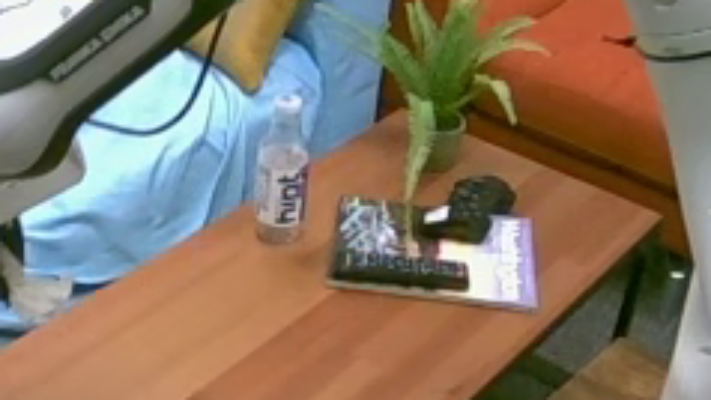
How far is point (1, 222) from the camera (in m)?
1.090
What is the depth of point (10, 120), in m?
0.855
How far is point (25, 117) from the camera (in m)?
0.854
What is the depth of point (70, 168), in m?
1.100
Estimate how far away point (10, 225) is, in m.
1.098
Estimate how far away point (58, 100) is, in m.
0.848
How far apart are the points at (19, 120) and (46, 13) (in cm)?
11.2
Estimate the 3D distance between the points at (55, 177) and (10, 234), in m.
0.068
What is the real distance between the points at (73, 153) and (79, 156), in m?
0.007
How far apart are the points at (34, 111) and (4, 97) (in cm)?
2.4
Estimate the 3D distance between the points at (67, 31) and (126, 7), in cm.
4.8
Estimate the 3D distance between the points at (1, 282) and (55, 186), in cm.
10.7
